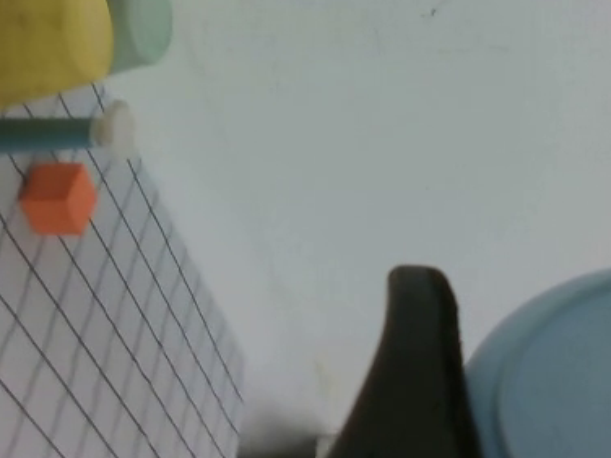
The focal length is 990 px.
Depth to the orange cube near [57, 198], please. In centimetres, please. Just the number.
72.0
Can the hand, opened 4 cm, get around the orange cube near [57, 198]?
no
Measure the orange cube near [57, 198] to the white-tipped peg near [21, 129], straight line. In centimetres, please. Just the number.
17.0
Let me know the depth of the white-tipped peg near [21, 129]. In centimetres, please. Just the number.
56.1
